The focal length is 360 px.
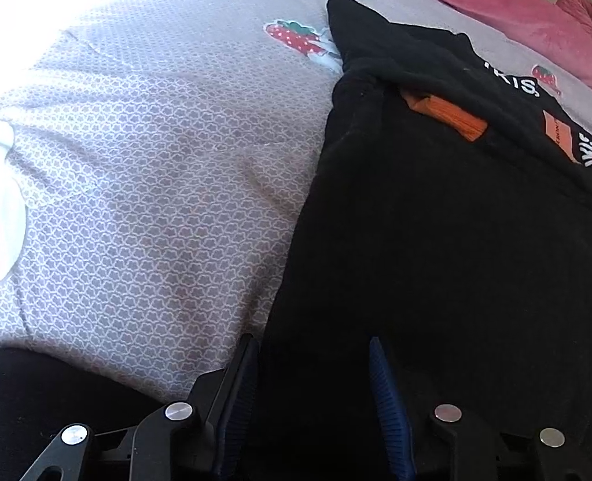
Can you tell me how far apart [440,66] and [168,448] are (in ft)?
0.920

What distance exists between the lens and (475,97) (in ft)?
0.676

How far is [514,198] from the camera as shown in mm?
182

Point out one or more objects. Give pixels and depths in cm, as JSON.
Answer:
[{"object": "lilac bed sheet", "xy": [128, 134], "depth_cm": 14.2}, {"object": "black garment", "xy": [475, 261], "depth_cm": 14.2}]

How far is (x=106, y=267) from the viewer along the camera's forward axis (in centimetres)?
11.9

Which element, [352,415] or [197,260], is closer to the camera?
[352,415]

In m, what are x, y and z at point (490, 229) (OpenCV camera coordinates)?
(0.096, -0.006, 0.159)

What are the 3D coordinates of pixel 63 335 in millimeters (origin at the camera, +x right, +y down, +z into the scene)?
(-89, 35, 112)

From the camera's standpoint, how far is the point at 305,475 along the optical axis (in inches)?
3.88

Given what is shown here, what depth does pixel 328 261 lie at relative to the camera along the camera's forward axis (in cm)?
12.3

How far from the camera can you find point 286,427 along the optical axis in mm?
101

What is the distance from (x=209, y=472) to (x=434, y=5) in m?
0.621

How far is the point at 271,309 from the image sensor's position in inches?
4.65

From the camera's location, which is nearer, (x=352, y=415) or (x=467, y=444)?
(x=467, y=444)

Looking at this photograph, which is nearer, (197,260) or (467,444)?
(467,444)

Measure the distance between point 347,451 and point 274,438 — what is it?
0.080 feet

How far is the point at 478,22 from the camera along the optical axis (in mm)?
466

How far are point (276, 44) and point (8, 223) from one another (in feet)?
0.671
